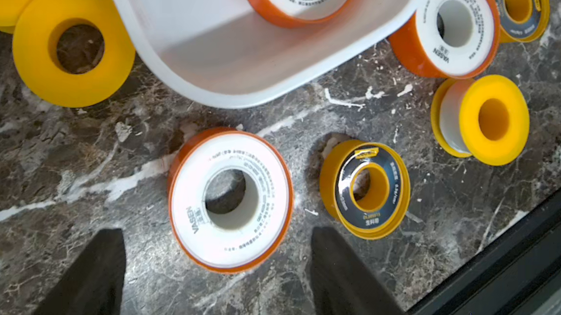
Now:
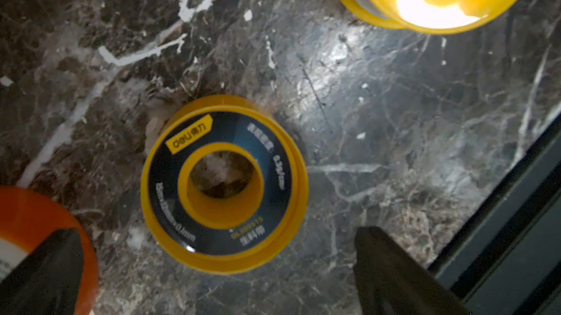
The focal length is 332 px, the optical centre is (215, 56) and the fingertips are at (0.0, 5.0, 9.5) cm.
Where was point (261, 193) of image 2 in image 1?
[384, 200]
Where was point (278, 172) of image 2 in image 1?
[395, 193]
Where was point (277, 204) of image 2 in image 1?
[388, 210]
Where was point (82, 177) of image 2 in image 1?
[286, 150]
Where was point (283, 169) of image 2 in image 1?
[397, 193]
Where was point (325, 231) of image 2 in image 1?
[387, 247]
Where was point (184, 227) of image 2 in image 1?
[344, 200]
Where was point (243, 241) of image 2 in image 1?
[367, 222]
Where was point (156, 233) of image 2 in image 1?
[328, 197]
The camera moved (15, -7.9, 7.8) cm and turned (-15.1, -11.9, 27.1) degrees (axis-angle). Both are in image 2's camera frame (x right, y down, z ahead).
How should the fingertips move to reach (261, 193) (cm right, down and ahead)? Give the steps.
Match in image 1: (384, 200)
Lens distortion: small
With the camera's turn undone = (384, 200) rotated by (15.1, 11.9, -27.1) degrees = (504, 5)
Disparity in x = 504 − 261 = 243 px
Pixels from centre = 504 − 215 = 289 px
Depth = (focal length × move right − pixels from centre × move ahead) ÷ disparity = (332 × 15 − 289 × 7.8) ÷ 243 = (4980 − 2254.2) ÷ 243 = 2725.8 ÷ 243 = 11.2 cm
Right of the camera ≈ 1.5 cm
Down from the camera ≈ 4.3 cm
Offset = (right, down, depth) − fingertips = (1.5, 4.3, 11.2) − (0.0, 5.0, 9.5) = (1.5, -0.7, 1.7) cm
If I closed now, would that point be between the fingertips? no
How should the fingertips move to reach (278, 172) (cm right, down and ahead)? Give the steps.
Match in image 1: (395, 193)
Lens distortion: small
With the camera's turn undone = (395, 193) rotated by (15.1, 11.9, -27.1) degrees = (515, -8)
Disparity in x = 515 − 278 = 237 px
Pixels from centre = 515 − 215 = 300 px
Depth = (focal length × move right − pixels from centre × move ahead) ÷ disparity = (332 × 15 − 300 × 7.8) ÷ 237 = (4980 − 2340) ÷ 237 = 2640 ÷ 237 = 11.1 cm
Right of the camera ≈ 2.1 cm
Down from the camera ≈ 3.7 cm
Offset = (right, down, depth) − fingertips = (2.1, 3.7, 11.1) − (0.0, 5.0, 9.5) = (2.1, -1.3, 1.6) cm
If I closed now, would that point be between the fingertips? no
